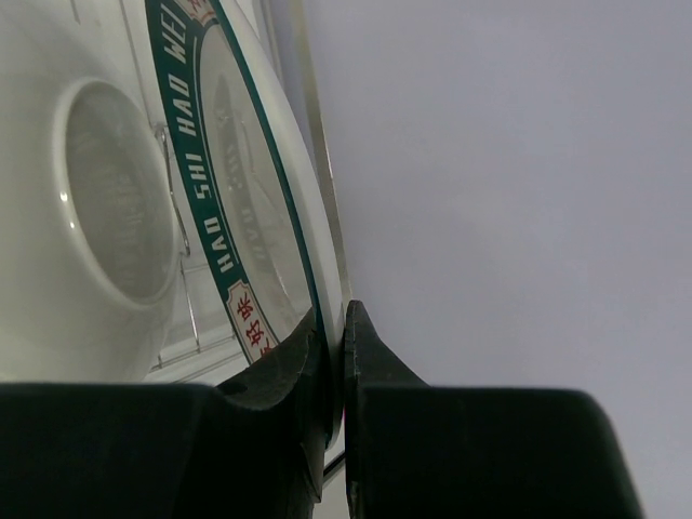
the spot at pixel (12, 225) distance to camera ... 5.4 inches.
closer: the spot at pixel (676, 138) or the spot at pixel (562, 251) ... The spot at pixel (676, 138).
nearest pick (the spot at pixel (277, 97), the spot at pixel (562, 343)) ... The spot at pixel (277, 97).
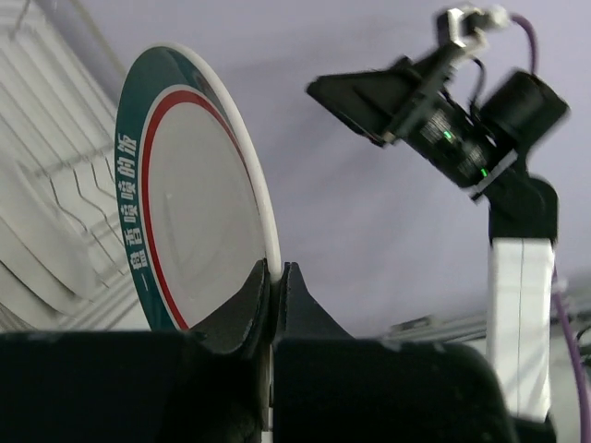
the spot at pixel (464, 278) distance to camera ... 28.4 inches.
closer: the spot at pixel (182, 77) or the spot at pixel (199, 281) ... The spot at pixel (182, 77).
nearest pick (the spot at pixel (93, 102), the spot at pixel (437, 340)) ... The spot at pixel (93, 102).
